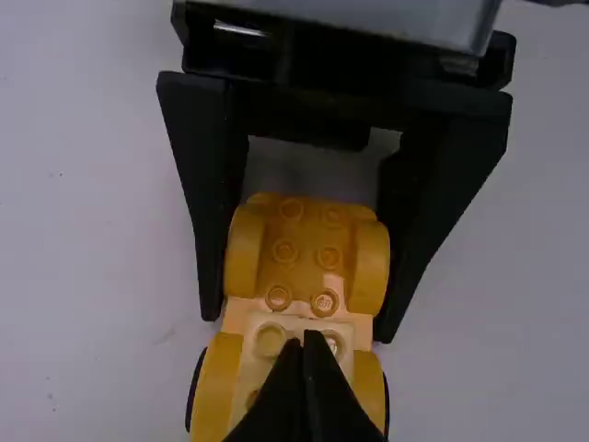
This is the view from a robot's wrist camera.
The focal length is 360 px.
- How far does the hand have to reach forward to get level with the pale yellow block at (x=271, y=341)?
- 0.4 inches forward.
